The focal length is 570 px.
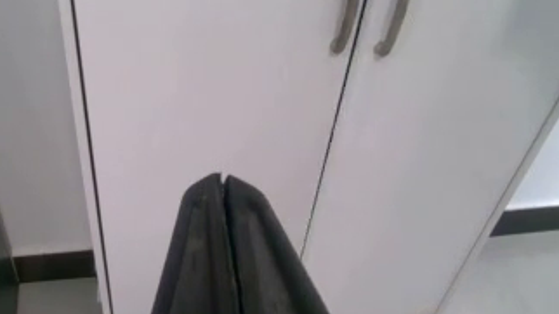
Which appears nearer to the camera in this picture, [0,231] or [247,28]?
[247,28]

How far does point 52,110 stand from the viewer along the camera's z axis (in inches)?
31.85

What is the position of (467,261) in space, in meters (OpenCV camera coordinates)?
(0.244, 0.141, 0.811)

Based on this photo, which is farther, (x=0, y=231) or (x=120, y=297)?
(x=0, y=231)

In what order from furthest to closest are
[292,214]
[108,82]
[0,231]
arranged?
[0,231] > [292,214] > [108,82]

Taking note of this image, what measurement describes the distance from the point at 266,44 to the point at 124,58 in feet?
0.399

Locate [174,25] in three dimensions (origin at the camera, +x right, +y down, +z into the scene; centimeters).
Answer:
(-8.6, -10.6, 46.9)

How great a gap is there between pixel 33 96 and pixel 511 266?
95.1 cm

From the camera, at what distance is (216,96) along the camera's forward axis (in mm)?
527

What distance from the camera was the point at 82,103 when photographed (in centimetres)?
48.6

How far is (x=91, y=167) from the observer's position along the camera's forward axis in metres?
0.535

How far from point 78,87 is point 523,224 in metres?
1.071

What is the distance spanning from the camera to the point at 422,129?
0.633 metres

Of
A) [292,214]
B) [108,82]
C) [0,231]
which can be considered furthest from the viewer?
[0,231]

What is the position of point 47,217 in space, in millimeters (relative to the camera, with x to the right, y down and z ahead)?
(-399, 102, 939)

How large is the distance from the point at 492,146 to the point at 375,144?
139 millimetres

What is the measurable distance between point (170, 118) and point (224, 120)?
0.171ft

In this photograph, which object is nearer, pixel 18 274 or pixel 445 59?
pixel 445 59

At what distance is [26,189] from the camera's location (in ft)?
2.914

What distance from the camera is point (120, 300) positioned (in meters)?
0.690

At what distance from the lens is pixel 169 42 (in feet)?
1.566

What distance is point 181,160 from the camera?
1.857ft

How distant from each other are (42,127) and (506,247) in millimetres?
934
